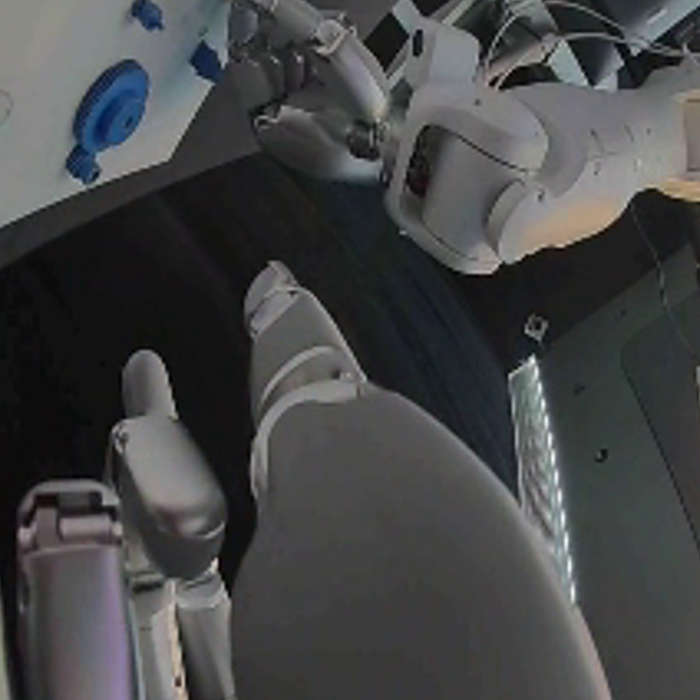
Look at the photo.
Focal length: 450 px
The point at column 658, row 285 and the point at column 648, row 397: which one is nearer to the camera?
A. the point at column 658, row 285
B. the point at column 648, row 397
B.
The point at column 37, row 41 and the point at column 457, row 361: which one is nearer to the camera?
A. the point at column 37, row 41
B. the point at column 457, row 361
A.
The point at column 387, row 341 and the point at column 655, row 288: which one is nearer to the camera?
A. the point at column 655, row 288
B. the point at column 387, row 341
B.
depth of the point at column 582, row 533
A. 5.6 meters
B. 1.6 meters
C. 3.0 meters
D. 10.3 meters
B.
The point at column 648, row 397 and the point at column 457, row 361: distance?
A. 1.8 meters
B. 0.9 meters
C. 3.3 meters
B.
